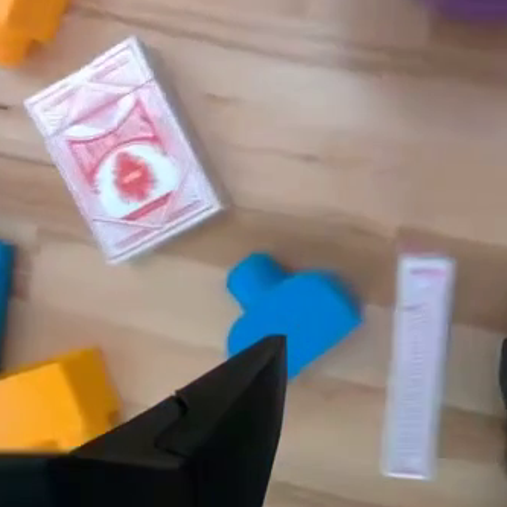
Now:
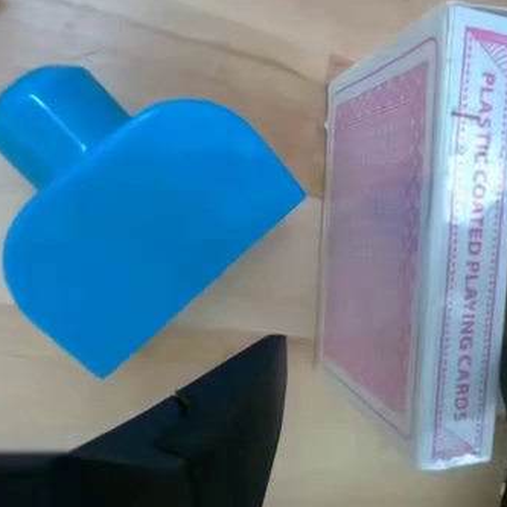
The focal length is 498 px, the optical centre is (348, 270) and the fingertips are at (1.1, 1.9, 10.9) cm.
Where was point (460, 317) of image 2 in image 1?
[406, 406]
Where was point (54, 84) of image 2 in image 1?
[253, 264]
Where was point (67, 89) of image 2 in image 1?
[259, 266]
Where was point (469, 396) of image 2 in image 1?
[409, 444]
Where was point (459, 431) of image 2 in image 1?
[406, 461]
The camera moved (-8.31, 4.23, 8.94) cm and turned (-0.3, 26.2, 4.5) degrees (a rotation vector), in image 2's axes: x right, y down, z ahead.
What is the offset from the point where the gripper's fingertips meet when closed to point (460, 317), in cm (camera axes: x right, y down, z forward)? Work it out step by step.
Match in image 1: (406, 406)
Lens distortion: small
Without the rotation = (406, 406) rotated by (0.3, -26.2, -4.5) degrees = (183, 414)
Parallax in x = 183 - 460 = -277 px
Pixels from centre = 183 - 348 = -165 px
Depth = (focal length · move right - pixels from centre · move ahead) / parallax = (498 · (-8.31) - (-165) · 8.94) / (-277) = (-4138.38 - (-1475.1)) / (-277) = -2663.28 / (-277) = 9.6 cm
Right of the camera = (x - centre x) · depth / focal length = (460 - 348) · 9.6 / 498 = 2.2 cm
Down from the camera = (y - centre y) · depth / focal length = (317 - 270) · 9.6 / 498 = 0.9 cm
Offset = (right, down, depth) - fingertips = (2.2, 0.9, 9.6) - (1.1, 1.9, 10.9) = (1.1, -1.0, -1.3) cm
Between the fingers? maybe
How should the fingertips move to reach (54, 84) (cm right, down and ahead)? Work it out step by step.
Match in image 1: (253, 264)
Lens distortion: small
Without the rotation = (253, 264) rotated by (0.3, -26.2, -4.5) degrees = (-27, 279)
Parallax in y = 279 - 84 = 195 px
Pixels from centre = 279 - 270 = 9 px
Depth = (focal length · move down - pixels from centre · move ahead) / parallax = (498 · 4.23 - 9 · 8.94) / 195 = (2106.54 - 80.46) / 195 = 2026.08 / 195 = 10.4 cm
Right of the camera = (x - centre x) · depth / focal length = (54 - 348) · 10.4 / 498 = -6.1 cm
Down from the camera = (y - centre y) · depth / focal length = (84 - 270) · 10.4 / 498 = -3.9 cm
Offset = (right, down, depth) - fingertips = (-6.1, -3.9, 10.4) - (1.1, 1.9, 10.9) = (-7.2, -5.8, -0.5) cm
Between the fingers? no
